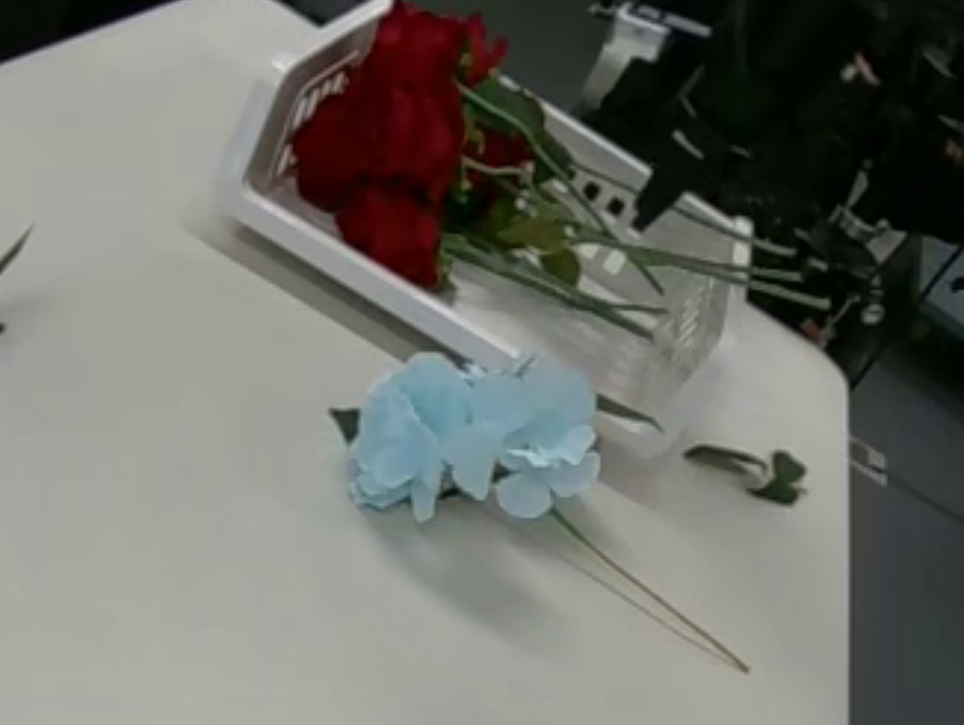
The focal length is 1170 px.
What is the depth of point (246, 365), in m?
0.713
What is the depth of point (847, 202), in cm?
121.9
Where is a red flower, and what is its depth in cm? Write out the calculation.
Position in the image: (397, 232)
Endpoints: (349, 200), (439, 258)
Apparent size = √((439 − 349)² + (258 − 200)²) = 107 px
Actual size ≈ 7.6 cm
Depth = focal length × actual size ÷ apparent size = 1170 × 7.6 ÷ 107 = 83.1 cm
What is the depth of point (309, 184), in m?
0.857
